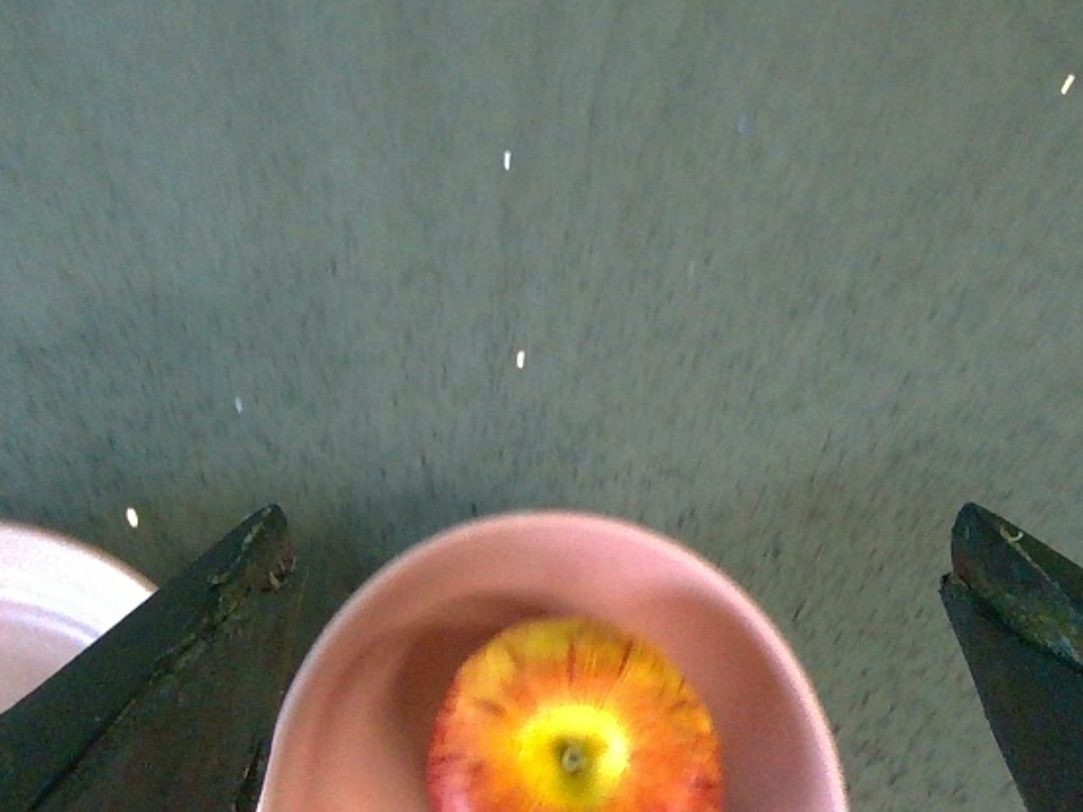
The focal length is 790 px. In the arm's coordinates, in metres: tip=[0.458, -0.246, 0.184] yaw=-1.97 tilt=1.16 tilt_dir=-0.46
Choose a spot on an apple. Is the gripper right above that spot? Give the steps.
Apple: pixel (574, 750)
Where the gripper would land: (515, 682)
Gap right in the picture ≈ 0.013 m
Gap up in the picture ≈ -0.013 m
Picture right, in the arm's axes = (cos(yaw), sin(yaw)) = (cos(-1.97), sin(-1.97)) = (-0.389, -0.921)
Picture up, in the arm's axes = (-sin(yaw), cos(yaw)) = (0.921, -0.389)
Move = gap right * picture right + gap up * picture up = 0.013 * (-0.389, -0.921) + (-0.013) * (0.921, -0.389) = (-0.017, -0.007) m
Goal = tip + move = (0.458, -0.246) + (-0.017, -0.007) = (0.441, -0.253) m
Distance to move = sqrt((-0.017)^2 + (-0.007)^2) = 0.018 m
Lined up (within 0.02 m)? 0.018 < 0.02, so yes
